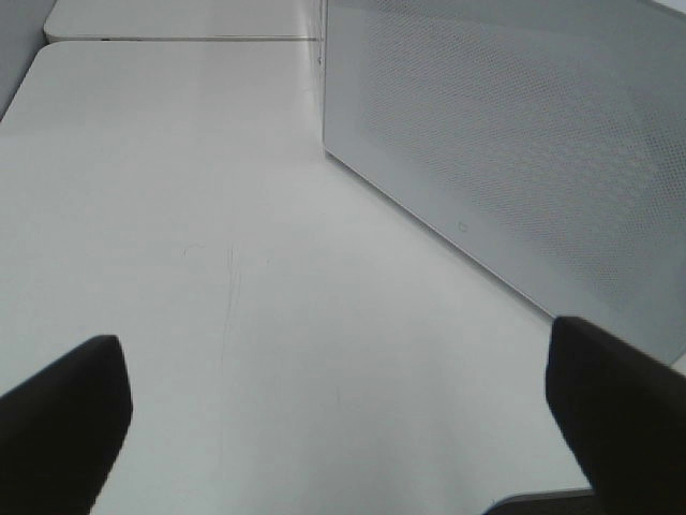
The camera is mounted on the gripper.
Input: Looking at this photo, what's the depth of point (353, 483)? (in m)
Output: The camera is 0.336 m from point (353, 483).
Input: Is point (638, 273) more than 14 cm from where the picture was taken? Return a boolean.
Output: true
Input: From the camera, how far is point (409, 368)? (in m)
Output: Close to 0.389 m.
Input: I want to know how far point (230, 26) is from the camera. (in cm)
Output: Close to 70.1 cm.
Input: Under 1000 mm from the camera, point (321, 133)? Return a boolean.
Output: true
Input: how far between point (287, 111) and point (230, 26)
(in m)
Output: roughly 0.198 m
